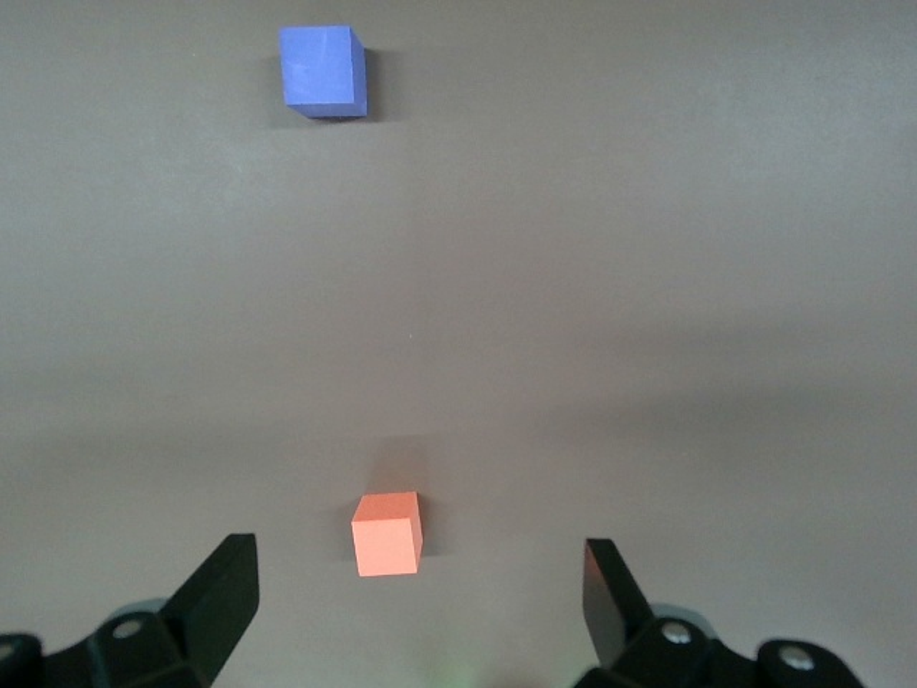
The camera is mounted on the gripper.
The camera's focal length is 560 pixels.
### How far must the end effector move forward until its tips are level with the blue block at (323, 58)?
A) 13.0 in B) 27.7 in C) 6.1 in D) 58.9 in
A)

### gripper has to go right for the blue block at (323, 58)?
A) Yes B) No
B)

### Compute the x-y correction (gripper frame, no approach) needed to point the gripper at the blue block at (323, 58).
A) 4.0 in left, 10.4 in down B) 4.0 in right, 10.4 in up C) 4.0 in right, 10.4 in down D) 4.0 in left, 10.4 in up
D)

